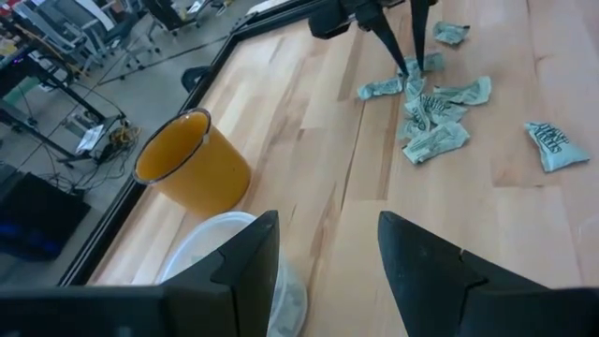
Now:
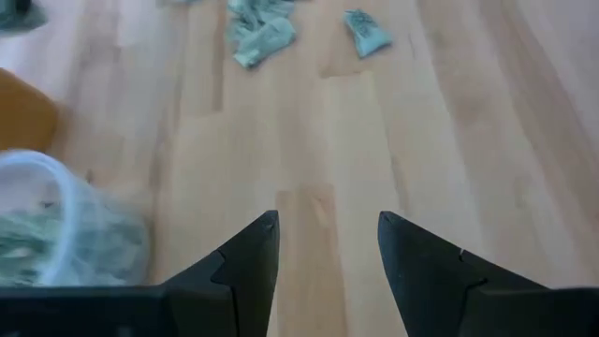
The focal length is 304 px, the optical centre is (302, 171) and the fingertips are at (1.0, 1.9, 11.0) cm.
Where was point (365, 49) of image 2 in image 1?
[553, 164]
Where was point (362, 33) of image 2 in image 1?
[550, 147]
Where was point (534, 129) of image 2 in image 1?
out of view
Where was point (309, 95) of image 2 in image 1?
[480, 201]
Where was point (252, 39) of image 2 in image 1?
[423, 138]
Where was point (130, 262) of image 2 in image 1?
[293, 322]
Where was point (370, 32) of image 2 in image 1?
[560, 147]
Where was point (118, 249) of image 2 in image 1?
[286, 308]
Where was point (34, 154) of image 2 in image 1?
[239, 214]
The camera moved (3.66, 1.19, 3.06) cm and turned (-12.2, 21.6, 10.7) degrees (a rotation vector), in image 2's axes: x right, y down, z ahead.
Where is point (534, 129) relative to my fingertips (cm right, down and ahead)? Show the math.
Match in image 1: out of view, so can't triangulate
Estimated depth ≈ 20.1 cm
Right of the camera ≈ 15.6 cm
Down from the camera ≈ -2.8 cm
Offset = (right, down, depth) - fingertips = (15.6, -2.8, 20.1) - (1.0, 1.9, 11.0) = (14.6, -4.7, 9.1) cm
Between the fingers? no
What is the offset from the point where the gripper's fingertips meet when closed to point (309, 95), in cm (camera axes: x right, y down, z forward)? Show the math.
Match in image 1: (480, 201)
Lens distortion: small
Without the rotation = (480, 201) rotated by (12.2, -21.6, -10.7) degrees = (347, 116)
Shift in x = 347 - 309 = 38 px
Pixels from centre = 347 - 302 = 45 px
Depth = (focal length * move right - pixels from centre * move ahead) / shift = (304 * 3.66 - 45 * 3.06) / 38 = (1112.64 - 137.7) / 38 = 974.94 / 38 = 25.7 cm
Right of the camera = (x - centre x) * depth / focal length = (309 - 302) * 25.7 / 304 = 0.6 cm
Down from the camera = (y - centre y) * depth / focal length = (95 - 171) * 25.7 / 304 = -6.4 cm
Offset = (right, down, depth) - fingertips = (0.6, -6.4, 25.7) - (1.0, 1.9, 11.0) = (-0.4, -8.3, 14.7) cm
Between the fingers? no
